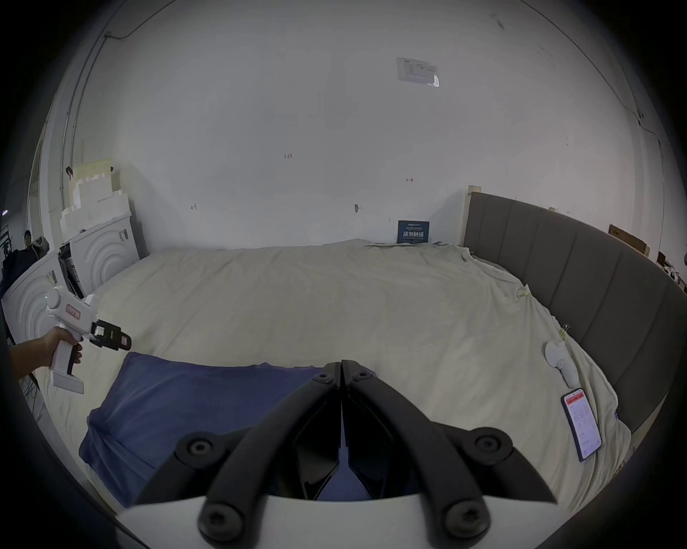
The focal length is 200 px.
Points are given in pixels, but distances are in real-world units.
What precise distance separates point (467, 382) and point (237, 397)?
1.332 ft

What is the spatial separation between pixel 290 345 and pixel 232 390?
0.498ft

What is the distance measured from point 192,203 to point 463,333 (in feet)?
4.736

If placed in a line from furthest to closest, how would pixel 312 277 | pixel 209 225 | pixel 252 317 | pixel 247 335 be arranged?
pixel 209 225, pixel 312 277, pixel 252 317, pixel 247 335

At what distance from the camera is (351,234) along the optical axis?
105.7 cm

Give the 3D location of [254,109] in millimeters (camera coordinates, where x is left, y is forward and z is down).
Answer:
(465, 754, -858)

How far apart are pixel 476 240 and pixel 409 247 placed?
12.98 inches

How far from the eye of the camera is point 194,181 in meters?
0.908

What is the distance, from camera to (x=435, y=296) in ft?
1.754

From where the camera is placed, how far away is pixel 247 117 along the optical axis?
77.1 centimetres

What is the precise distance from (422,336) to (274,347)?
31.3 centimetres

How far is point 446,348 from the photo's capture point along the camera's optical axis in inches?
14.46

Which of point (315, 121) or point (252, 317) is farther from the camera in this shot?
point (315, 121)

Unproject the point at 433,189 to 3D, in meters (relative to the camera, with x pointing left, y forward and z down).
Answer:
(-0.468, 0.940, -0.446)

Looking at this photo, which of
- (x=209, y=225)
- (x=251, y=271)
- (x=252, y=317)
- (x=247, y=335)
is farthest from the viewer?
(x=209, y=225)

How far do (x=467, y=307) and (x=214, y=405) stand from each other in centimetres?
60.8

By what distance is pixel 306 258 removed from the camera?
83.6 cm

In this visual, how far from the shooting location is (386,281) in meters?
0.627

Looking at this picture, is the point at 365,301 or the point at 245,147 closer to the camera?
the point at 365,301

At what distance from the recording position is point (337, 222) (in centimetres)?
103.0

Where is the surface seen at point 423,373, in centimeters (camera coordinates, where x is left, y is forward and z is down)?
(-14.4, 32.4, 17.9)

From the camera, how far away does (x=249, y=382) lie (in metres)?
0.303
